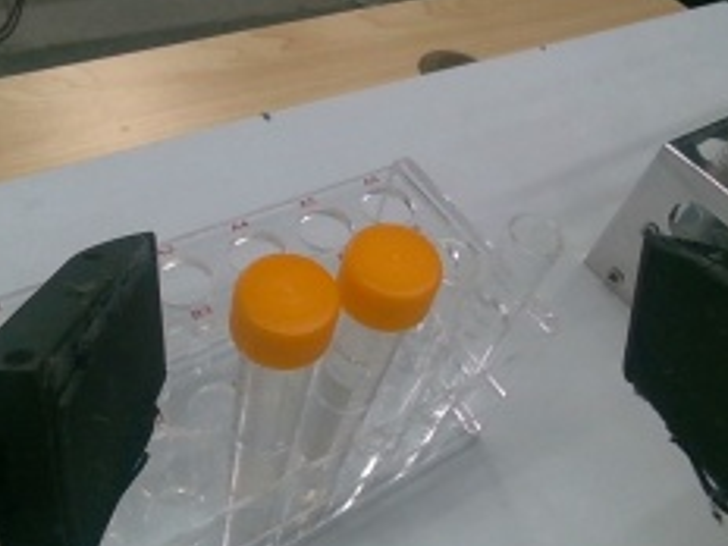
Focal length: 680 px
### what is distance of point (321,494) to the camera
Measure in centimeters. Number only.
21.3

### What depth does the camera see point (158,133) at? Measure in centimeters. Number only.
35.9

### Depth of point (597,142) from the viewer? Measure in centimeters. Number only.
38.9

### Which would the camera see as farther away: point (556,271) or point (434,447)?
point (556,271)

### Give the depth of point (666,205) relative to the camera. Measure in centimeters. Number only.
27.9

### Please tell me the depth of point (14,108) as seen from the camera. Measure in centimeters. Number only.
35.0

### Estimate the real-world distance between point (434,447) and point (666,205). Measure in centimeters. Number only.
13.5

